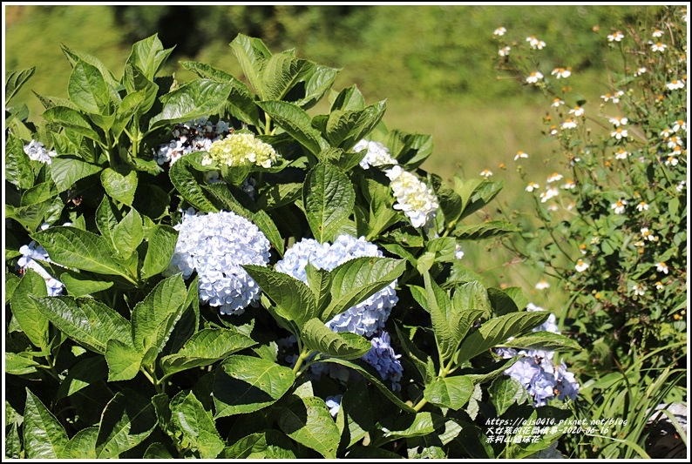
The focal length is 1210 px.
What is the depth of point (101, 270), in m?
1.708
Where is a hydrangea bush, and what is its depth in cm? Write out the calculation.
Pixel: (249, 275)
Endpoints: (9, 202), (568, 379)
Span in pixels = √((568 - 9)² + (379 - 202)²) = 586 px
Real span ≈ 87.6 cm
Depth = focal length · real span / span in pixels = 1210 · 87.6 / 586 = 180.9 cm
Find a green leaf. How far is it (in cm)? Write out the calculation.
Pixel: (79, 250)
Endpoints: (36, 232), (128, 274)
Span in pixels = √((128 - 36)² + (274 - 232)²) = 101 px
Real span ≈ 14.4 cm
Depth = focal length · real span / span in pixels = 1210 · 14.4 / 101 = 172.5 cm
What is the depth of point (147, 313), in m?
1.673
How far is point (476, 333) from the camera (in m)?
1.728
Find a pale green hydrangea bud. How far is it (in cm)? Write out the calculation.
Pixel: (242, 151)
Endpoints: (209, 148), (278, 155)
Span in pixels = √((278 - 209)² + (155 - 148)²) = 69 px
Real span ≈ 10.3 cm
Depth = focal length · real span / span in pixels = 1210 · 10.3 / 69 = 180.6 cm
